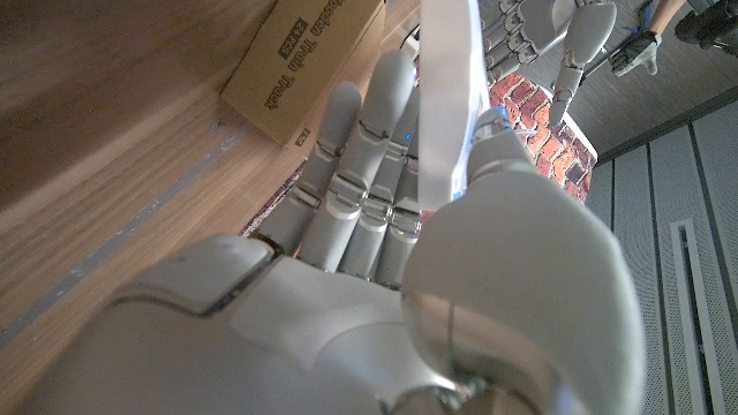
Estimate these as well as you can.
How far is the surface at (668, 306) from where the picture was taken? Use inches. Roughly 41.7 inches.
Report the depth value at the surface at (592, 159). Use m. Approximately 0.989 meters.
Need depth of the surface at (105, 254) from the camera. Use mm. Its depth is about 203 millimeters.
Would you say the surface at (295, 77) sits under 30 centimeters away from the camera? yes
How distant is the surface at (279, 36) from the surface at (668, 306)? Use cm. Roughly 161.8 centimeters in a straight line.
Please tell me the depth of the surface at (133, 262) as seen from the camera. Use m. Somewhere near 0.243 meters.
